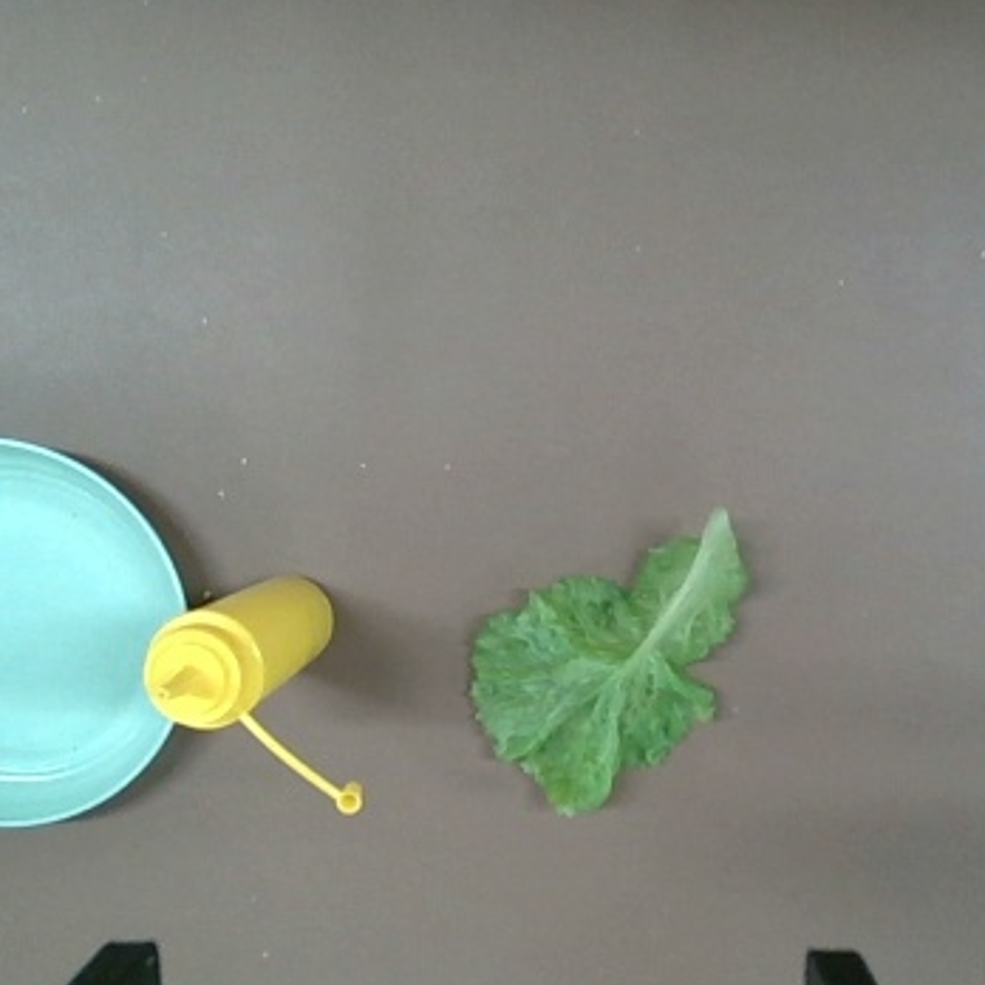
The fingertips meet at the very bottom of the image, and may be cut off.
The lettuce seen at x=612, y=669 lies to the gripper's right.
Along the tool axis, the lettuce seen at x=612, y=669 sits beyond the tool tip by 38.7cm.
